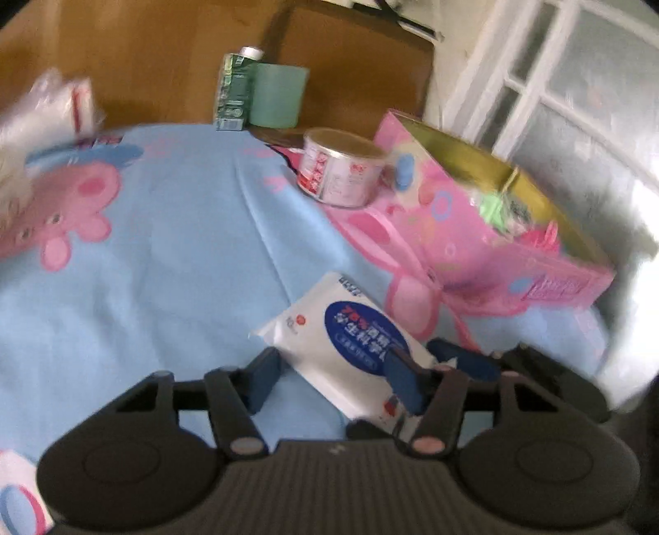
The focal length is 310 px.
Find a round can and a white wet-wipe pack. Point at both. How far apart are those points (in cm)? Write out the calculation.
Round can: pixel (340, 170), depth ≈ 25.1 cm
White wet-wipe pack: pixel (335, 337), depth ≈ 15.5 cm
Gap in the image plane ≈ 12.4 cm
Depth gap = 25.1 - 15.5 = 9.6 cm
Straight-line distance = √(gap in the image plane² + depth gap²) = √(12.4² + 9.6²) = 15.7 cm
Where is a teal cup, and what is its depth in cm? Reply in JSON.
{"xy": [278, 84], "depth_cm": 35.3}
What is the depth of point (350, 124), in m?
0.51
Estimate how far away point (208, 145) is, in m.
0.31
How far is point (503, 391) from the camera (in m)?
0.07
